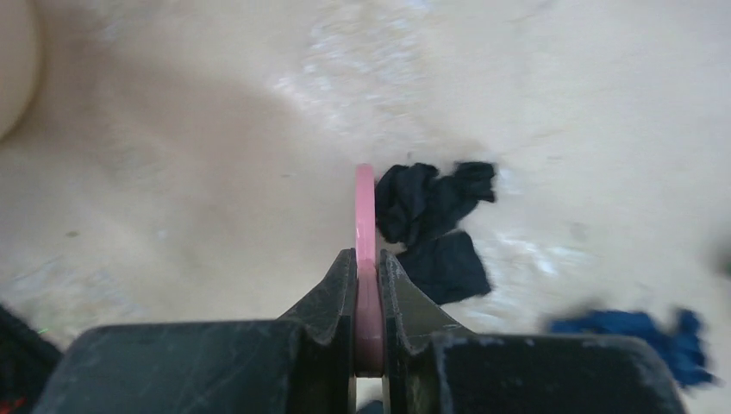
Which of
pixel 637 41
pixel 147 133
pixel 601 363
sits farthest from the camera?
pixel 147 133

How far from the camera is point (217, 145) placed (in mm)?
303

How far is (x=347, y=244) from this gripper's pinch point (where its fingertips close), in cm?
15.2

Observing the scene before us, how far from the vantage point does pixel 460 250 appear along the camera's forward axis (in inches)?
11.30

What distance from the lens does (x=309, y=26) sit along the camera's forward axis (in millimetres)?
289

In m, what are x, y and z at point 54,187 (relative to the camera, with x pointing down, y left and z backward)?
(-0.021, 0.274, -0.318)

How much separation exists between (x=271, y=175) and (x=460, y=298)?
178 millimetres

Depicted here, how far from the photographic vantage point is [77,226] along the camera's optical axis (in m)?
0.319

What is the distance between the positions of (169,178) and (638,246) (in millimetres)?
374

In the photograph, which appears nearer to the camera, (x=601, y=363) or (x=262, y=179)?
(x=601, y=363)

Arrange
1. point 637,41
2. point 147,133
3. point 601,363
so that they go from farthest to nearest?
point 147,133 → point 637,41 → point 601,363

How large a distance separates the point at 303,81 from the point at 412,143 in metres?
0.099

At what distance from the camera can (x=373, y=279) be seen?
0.118m

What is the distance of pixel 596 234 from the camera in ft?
0.924

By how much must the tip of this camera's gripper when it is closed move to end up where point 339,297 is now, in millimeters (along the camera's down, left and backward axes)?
(-4, 7, 52)

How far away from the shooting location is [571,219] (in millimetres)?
282

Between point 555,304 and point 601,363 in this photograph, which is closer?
point 601,363

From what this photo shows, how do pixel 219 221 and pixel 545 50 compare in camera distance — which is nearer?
pixel 545 50

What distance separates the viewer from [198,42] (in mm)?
298

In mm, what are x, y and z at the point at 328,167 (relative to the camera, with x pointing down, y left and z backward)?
(-35, 35, -296)

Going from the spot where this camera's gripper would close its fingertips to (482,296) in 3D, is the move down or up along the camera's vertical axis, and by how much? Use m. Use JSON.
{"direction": "down", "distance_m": 0.039}

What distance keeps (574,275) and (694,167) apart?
0.381 ft

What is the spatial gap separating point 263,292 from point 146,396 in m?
0.292

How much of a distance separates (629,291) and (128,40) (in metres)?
0.445

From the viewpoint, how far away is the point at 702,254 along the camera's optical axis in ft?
0.905

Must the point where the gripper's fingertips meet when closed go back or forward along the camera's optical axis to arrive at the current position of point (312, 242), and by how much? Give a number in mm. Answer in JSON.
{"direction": "forward", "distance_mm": 153}

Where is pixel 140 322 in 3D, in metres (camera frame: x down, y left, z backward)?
(0.095, 0.201, -0.321)
